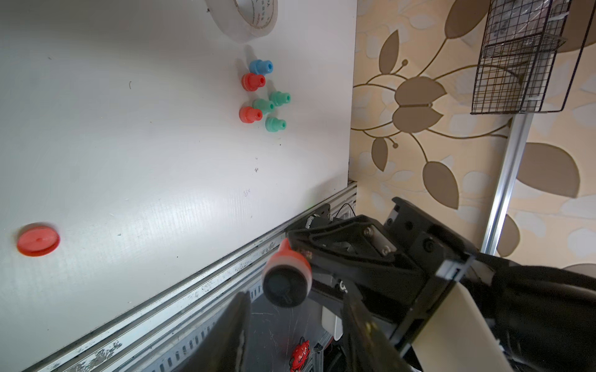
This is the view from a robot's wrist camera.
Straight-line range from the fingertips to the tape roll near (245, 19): 332 mm.
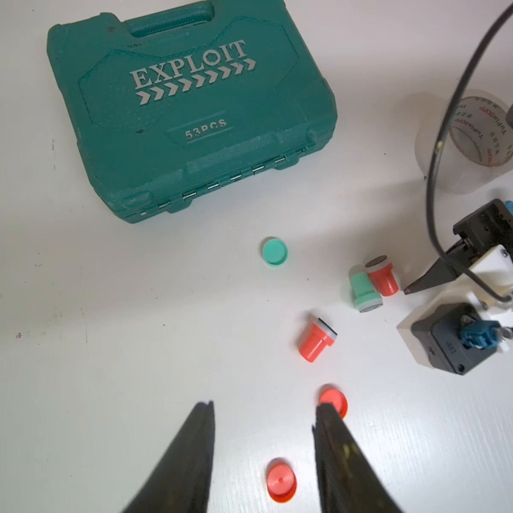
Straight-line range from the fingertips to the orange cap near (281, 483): 209 mm.
